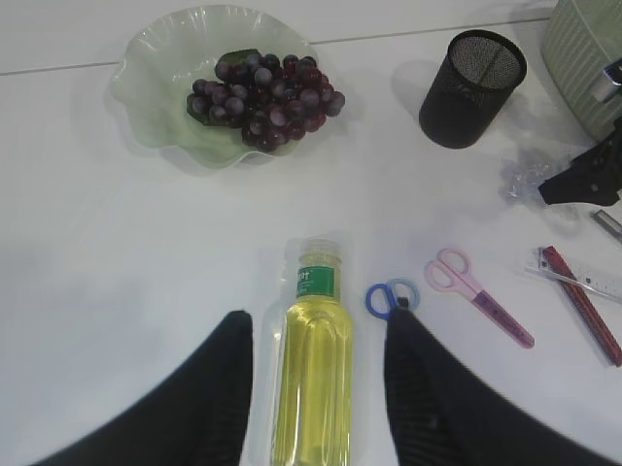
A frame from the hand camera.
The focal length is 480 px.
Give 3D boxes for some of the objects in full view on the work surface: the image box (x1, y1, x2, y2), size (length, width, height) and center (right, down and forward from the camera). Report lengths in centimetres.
- black mesh pen holder: [419, 30, 527, 149]; [9.0, 8.0, 10.3]; [17.6, -15.7, 53.3] cm

